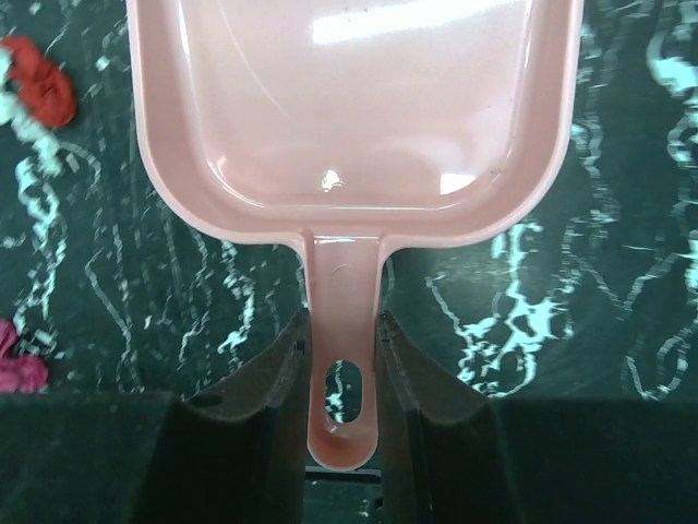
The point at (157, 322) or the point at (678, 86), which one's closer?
point at (678, 86)
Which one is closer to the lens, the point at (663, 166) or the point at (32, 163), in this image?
point at (663, 166)
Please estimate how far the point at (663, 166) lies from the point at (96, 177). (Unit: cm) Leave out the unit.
34.2
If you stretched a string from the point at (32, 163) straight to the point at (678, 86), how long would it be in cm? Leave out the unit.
38.9
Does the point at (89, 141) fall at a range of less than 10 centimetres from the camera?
No.
